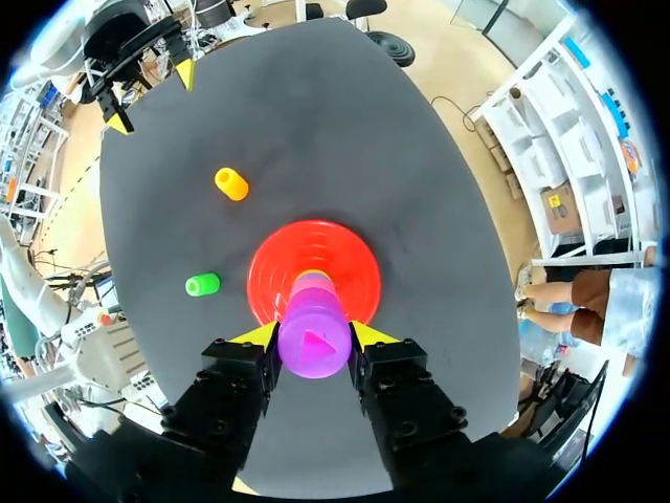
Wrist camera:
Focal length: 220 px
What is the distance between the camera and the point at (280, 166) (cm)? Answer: 29.5 cm
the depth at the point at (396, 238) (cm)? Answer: 28.8 cm
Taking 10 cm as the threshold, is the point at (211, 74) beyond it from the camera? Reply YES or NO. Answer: YES
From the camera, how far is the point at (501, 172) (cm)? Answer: 104.8 cm
